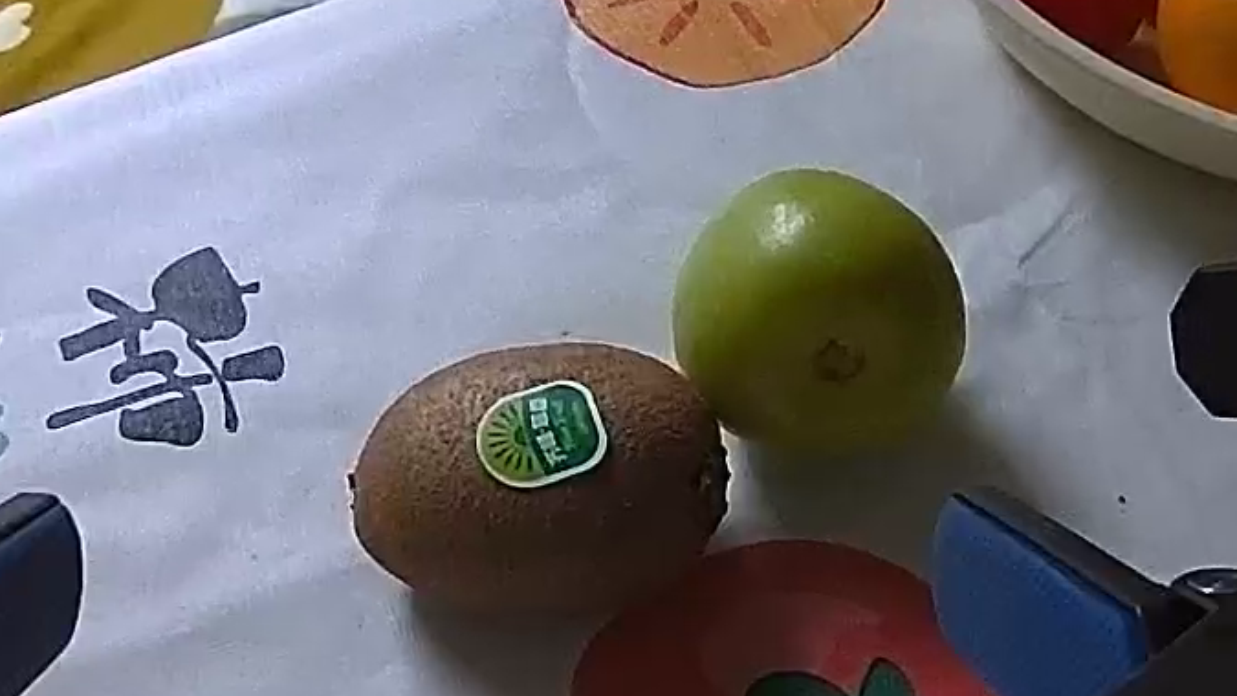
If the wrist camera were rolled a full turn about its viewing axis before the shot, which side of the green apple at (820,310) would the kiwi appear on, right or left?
Left
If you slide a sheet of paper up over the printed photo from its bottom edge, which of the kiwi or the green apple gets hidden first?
The kiwi
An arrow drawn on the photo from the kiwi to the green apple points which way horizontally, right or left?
Right
